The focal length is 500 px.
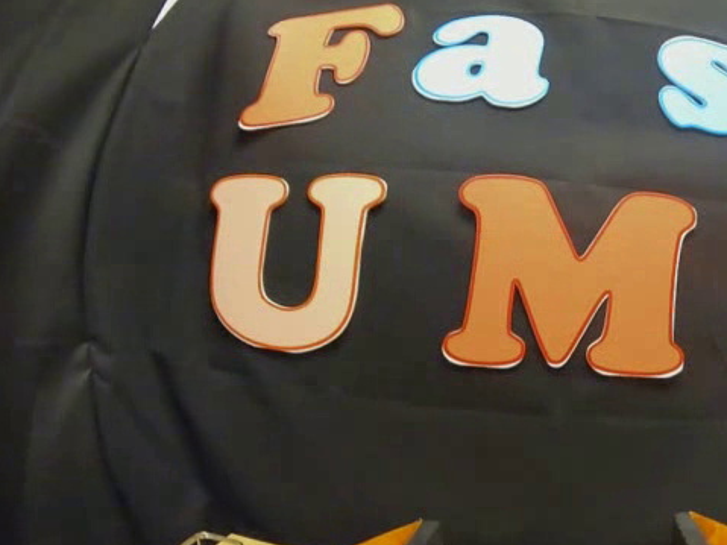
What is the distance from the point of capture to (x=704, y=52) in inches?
24.11

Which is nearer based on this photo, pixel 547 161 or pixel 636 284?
pixel 636 284

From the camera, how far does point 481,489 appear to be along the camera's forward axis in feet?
1.962

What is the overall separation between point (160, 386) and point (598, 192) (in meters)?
0.791

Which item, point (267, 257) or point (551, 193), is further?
point (267, 257)

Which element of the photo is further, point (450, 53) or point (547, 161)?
point (450, 53)

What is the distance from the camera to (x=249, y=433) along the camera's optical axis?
0.721 metres

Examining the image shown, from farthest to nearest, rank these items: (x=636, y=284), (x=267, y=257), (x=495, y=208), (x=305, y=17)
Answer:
(x=305, y=17)
(x=267, y=257)
(x=495, y=208)
(x=636, y=284)

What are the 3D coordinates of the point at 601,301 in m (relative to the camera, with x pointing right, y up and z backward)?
(0.311, -0.042, -0.574)

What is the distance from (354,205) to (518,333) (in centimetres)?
31.2

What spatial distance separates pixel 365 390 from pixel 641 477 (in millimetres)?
420

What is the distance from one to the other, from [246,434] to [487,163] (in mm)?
599

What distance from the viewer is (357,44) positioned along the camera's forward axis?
0.817 meters

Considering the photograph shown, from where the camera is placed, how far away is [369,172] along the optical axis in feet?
2.339

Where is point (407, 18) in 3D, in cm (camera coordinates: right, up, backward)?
(3.5, 54.8, -81.1)

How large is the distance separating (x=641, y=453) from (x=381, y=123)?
68.4 centimetres

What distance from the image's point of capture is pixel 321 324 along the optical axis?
0.693 m

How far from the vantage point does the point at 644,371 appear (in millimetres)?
542

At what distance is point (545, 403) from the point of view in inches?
23.19

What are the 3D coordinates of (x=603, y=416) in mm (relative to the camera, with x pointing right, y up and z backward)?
(313, -225, -561)

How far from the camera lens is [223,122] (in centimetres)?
82.8

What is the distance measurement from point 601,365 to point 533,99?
1.553ft

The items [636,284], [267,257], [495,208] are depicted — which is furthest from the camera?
[267,257]
